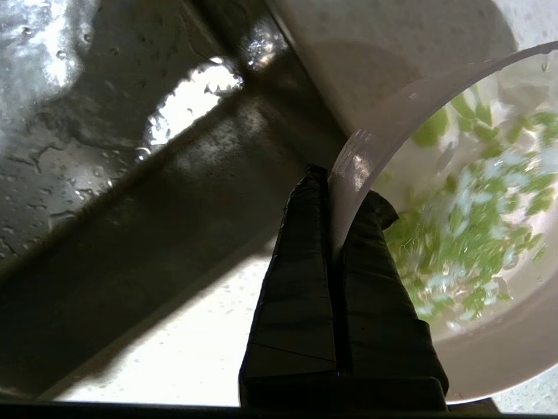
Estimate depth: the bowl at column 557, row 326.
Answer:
0.144m, roughly.
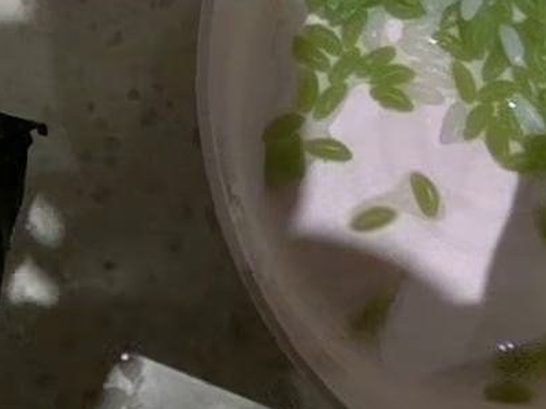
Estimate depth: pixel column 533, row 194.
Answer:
0.166m, roughly.
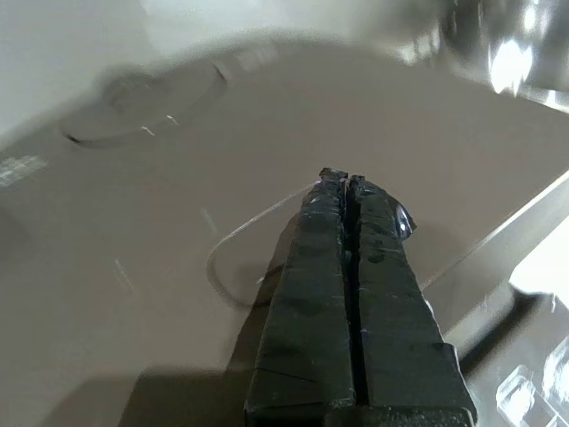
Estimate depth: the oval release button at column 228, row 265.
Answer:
0.139m, roughly.
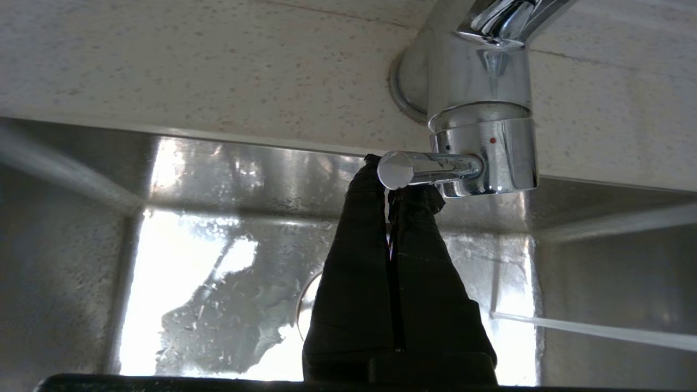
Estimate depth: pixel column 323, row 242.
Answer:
0.406m, roughly.
